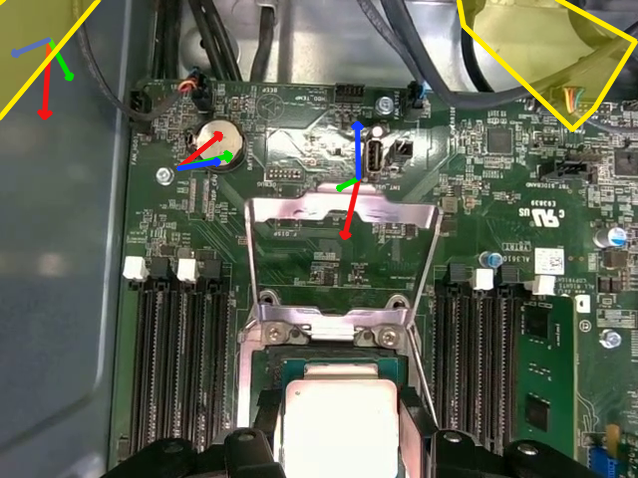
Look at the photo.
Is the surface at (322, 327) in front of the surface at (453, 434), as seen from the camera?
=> no
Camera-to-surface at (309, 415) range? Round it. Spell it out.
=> fourteen centimetres
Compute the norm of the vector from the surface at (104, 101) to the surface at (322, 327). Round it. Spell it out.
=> twelve centimetres
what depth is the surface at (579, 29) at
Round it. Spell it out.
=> seventeen centimetres
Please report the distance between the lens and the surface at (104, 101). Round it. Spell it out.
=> fifteen centimetres
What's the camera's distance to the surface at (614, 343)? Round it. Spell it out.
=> seventeen centimetres
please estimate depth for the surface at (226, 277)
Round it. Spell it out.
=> seventeen centimetres
